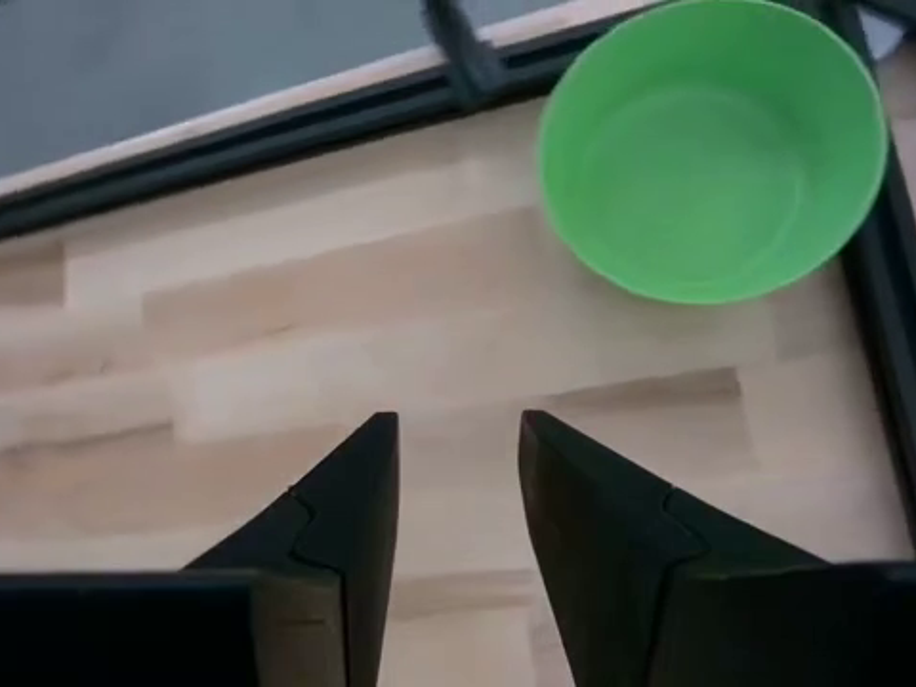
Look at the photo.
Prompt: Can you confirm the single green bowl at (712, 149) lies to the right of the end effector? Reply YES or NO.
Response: YES

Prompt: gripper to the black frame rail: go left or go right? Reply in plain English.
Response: Left, judging by the image.

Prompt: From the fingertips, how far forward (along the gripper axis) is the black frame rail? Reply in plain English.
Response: Around 264 mm to go.

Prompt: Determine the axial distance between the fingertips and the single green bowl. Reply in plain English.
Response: Roughly 190 mm ahead of the tips.

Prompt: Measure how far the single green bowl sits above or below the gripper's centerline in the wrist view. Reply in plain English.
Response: It's 39 mm up.

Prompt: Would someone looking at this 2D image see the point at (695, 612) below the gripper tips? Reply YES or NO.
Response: YES.

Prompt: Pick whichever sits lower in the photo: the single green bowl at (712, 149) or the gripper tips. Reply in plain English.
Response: In the photo, the gripper tips appear lower than the single green bowl at (712, 149).

